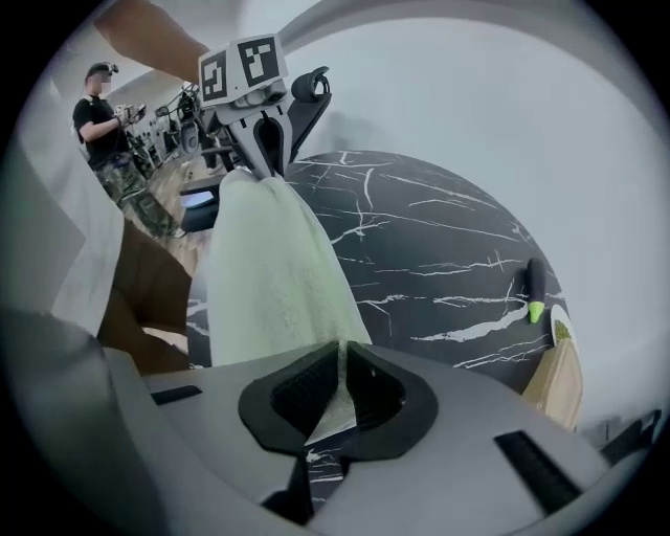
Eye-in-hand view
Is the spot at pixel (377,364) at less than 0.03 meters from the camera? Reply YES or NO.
NO
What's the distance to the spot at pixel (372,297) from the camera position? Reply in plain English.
I'd say 0.160 meters.
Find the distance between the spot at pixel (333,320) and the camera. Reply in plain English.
Approximately 0.120 meters.
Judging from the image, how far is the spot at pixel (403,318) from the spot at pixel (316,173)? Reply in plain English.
About 0.323 meters, straight-line.
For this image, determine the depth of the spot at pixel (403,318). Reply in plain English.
About 0.149 meters.
